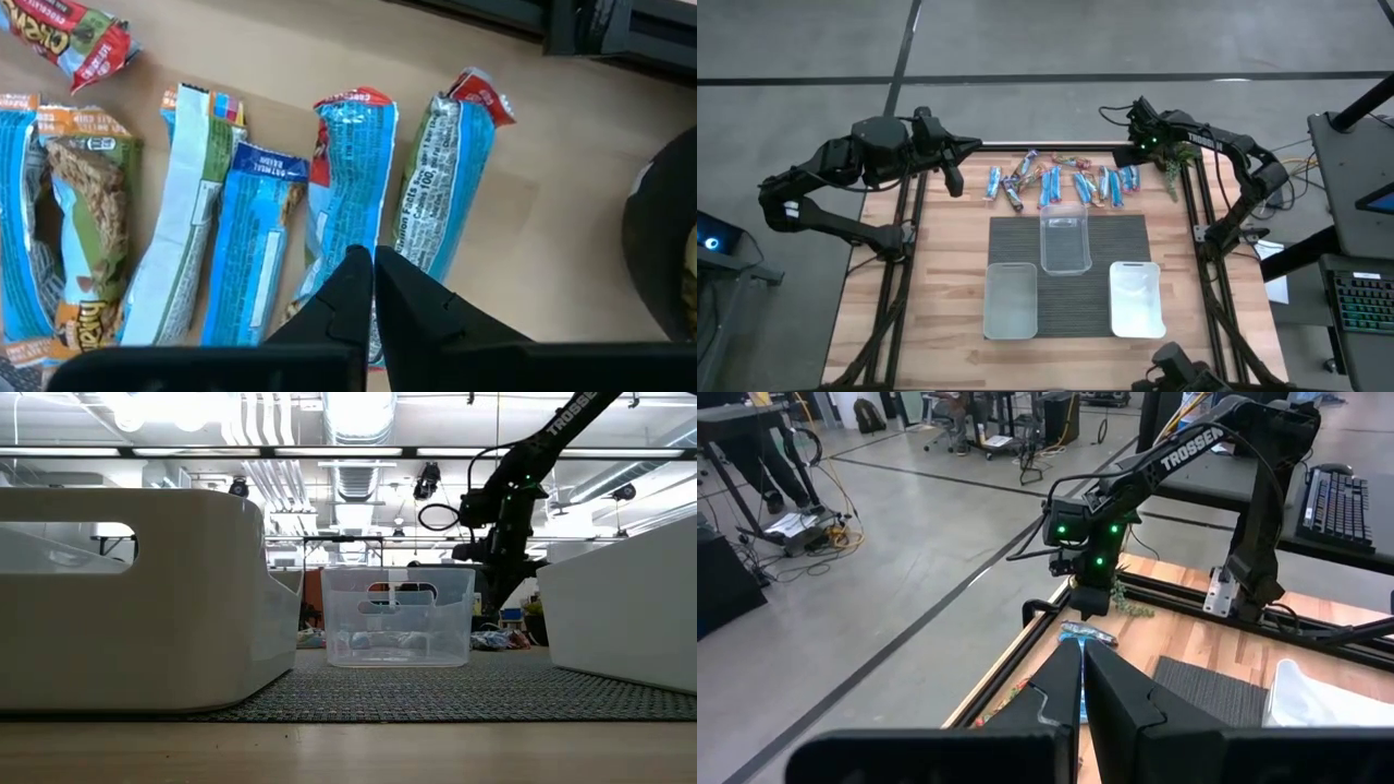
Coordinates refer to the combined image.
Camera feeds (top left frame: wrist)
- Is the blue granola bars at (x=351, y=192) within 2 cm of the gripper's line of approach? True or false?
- true
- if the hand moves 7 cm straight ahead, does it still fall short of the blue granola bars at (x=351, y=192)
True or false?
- false
